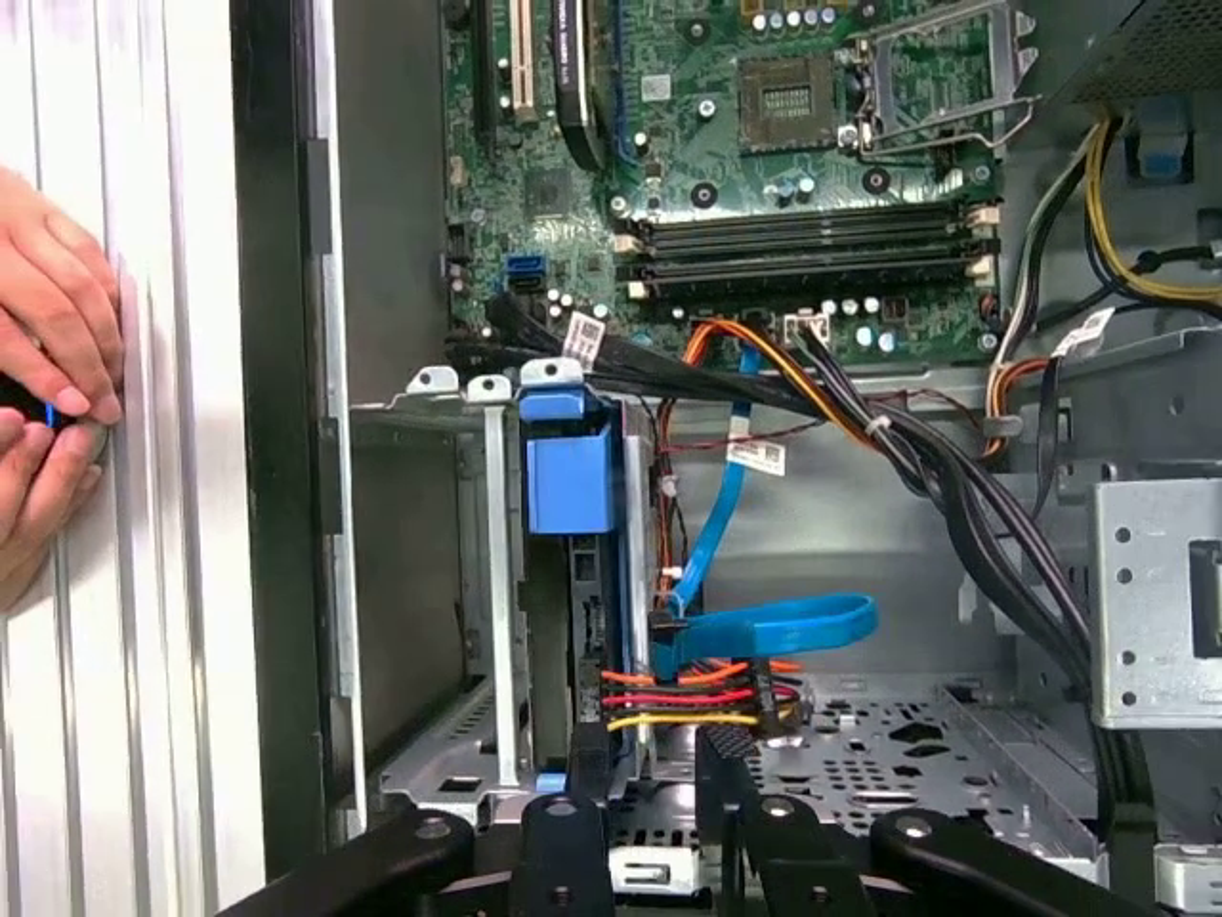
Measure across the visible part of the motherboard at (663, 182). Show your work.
Actual size ≈ 24.7 cm
Opposite edges: (445, 182), (999, 182)
Size in the image = 999 − 445 = 554 px
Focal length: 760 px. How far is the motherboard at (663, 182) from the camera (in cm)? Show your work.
Distance from the camera = focal length × actual size ÷ size in the image = 760 × 24.7 ÷ 554 = 33.9 cm
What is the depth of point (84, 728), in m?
0.408
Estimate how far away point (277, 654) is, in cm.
20.3
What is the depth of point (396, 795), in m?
0.216
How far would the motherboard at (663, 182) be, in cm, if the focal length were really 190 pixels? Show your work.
Distance from the camera = focal length × actual size ÷ size in the image = 190 × 24.7 ÷ 554 = 8.5 cm
